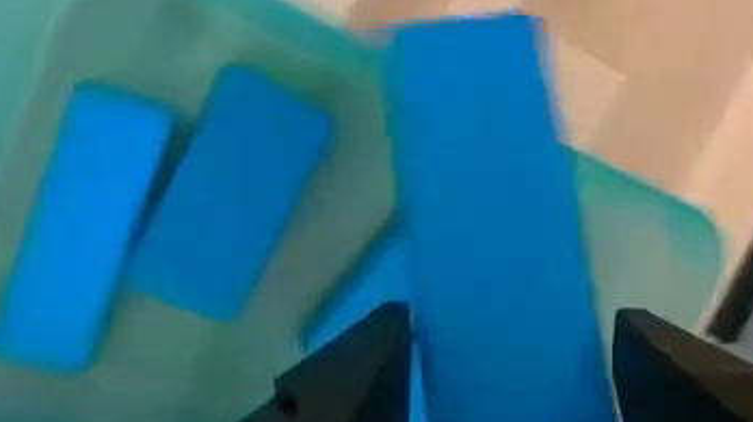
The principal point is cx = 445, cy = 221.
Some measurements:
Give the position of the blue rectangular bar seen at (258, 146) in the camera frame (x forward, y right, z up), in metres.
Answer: (0.178, -0.047, 0.019)
